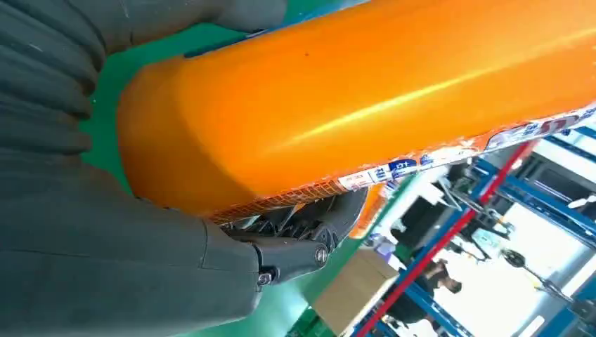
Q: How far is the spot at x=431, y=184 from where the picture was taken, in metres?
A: 0.902 metres.
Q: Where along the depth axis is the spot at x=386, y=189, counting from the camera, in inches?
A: 18.1 inches.
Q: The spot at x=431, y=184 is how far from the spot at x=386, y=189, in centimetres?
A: 51.5 centimetres.
